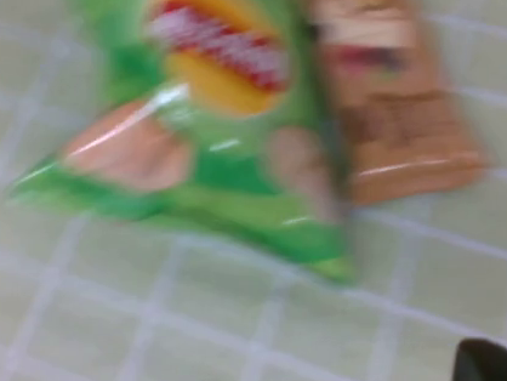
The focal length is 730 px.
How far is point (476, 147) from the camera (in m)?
0.328
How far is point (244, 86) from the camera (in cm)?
29.0
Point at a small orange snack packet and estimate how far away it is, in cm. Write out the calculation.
Pixel: (410, 143)
Opposite edges: (324, 85), (436, 57)
Size in pixels = sqrt((436 - 324)^2 + (85 - 57)^2) = 115 px
True size: about 5.5 cm
Depth = focal length * true size / size in pixels = 730 * 5.5 / 115 = 34.9 cm
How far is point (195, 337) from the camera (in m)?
0.309
